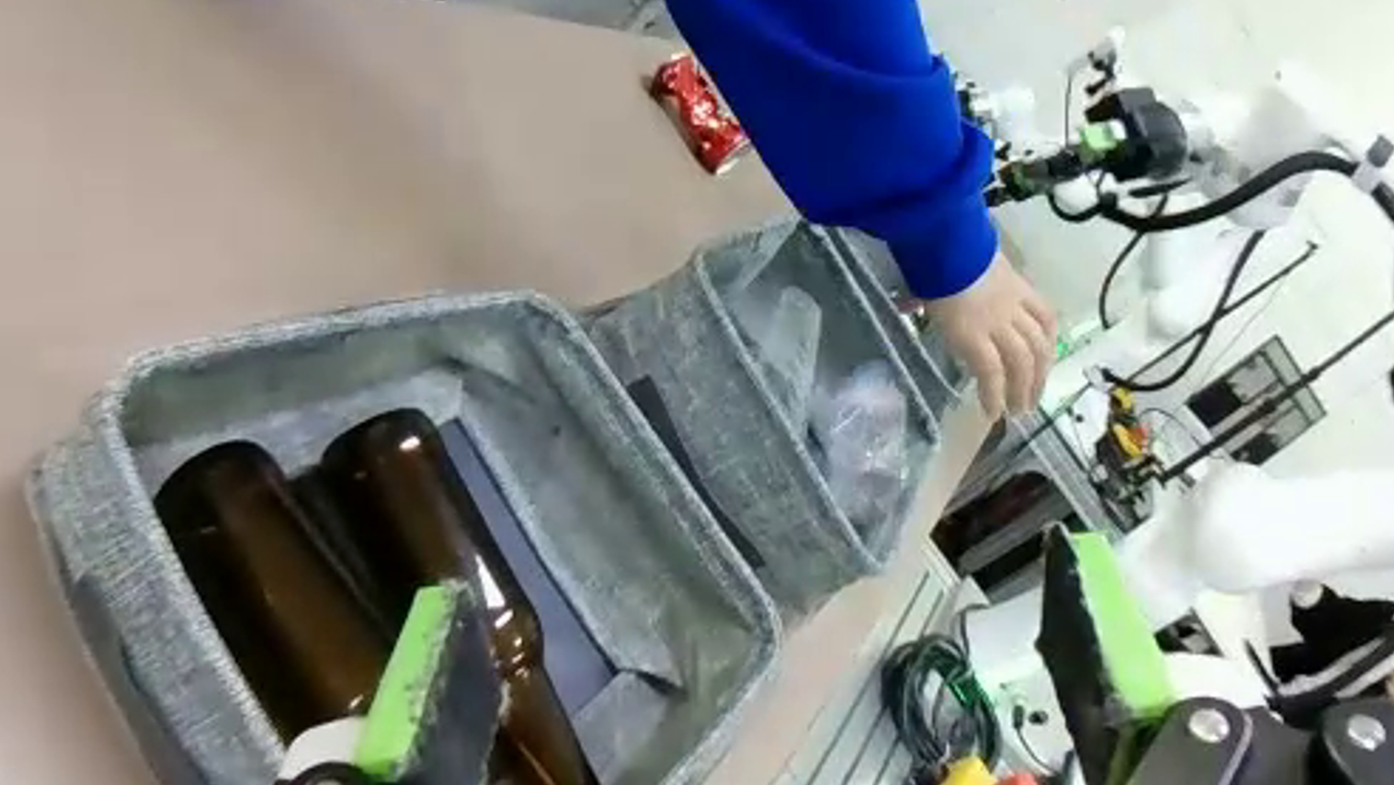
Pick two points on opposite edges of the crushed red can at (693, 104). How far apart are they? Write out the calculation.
True span ≈ 12.5 cm
Opposite edges: (664, 63), (734, 163)
Span in pixels = √((734 - 664)² + (163 - 63)²) = 122 px
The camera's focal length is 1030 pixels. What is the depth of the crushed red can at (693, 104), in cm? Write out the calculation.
Depth = focal length · true span / span in pixels = 1030 · 12.5 / 122 = 105.5 cm
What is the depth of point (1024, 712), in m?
1.026
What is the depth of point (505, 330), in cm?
51.8
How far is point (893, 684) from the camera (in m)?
0.950
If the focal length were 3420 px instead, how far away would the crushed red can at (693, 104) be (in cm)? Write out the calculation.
Depth = focal length · true span / span in pixels = 3420 · 12.5 / 122 = 350.4 cm
